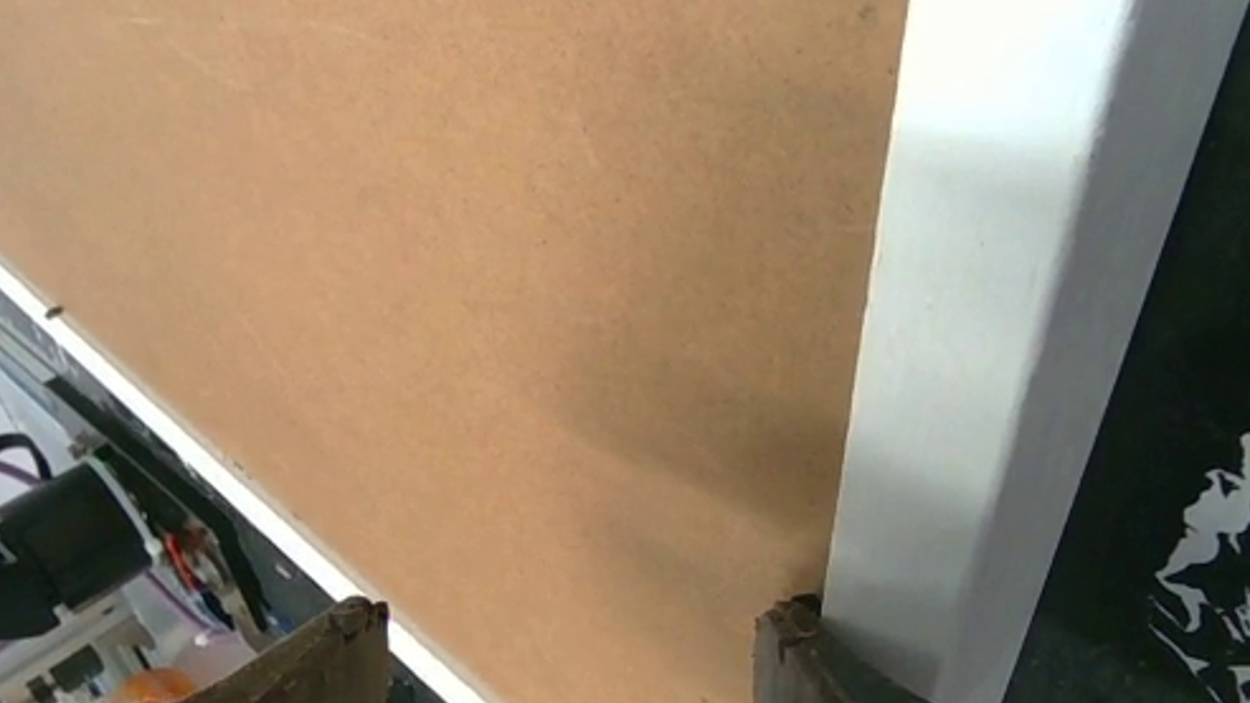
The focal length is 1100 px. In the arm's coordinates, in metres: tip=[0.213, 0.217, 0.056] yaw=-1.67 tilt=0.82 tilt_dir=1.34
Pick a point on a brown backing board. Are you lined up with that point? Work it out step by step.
Brown backing board: pixel (414, 143)
Where the gripper would land, going straight down: (697, 522)
Gap right in the image ≈ -0.057 m
Gap up in the image ≈ 0.041 m
Image right, in the arm's axes = (cos(yaw), sin(yaw)) = (cos(-1.67), sin(-1.67)) = (-0.099, -0.995)
Image up, in the arm's axes = (-sin(yaw), cos(yaw)) = (0.995, -0.099)
Move = gap right × image right + gap up × image up = -0.057 × (-0.099, -0.995) + 0.041 × (0.995, -0.099) = (0.046, 0.053) m
Target = tip + move = (0.213, 0.217) + (0.046, 0.053) = (0.259, 0.270) m
Distance to move = √(0.046² + 0.053²) = 0.070 m
Lined up (within 0.02 m)? 0.070 ≥ 0.02, so no
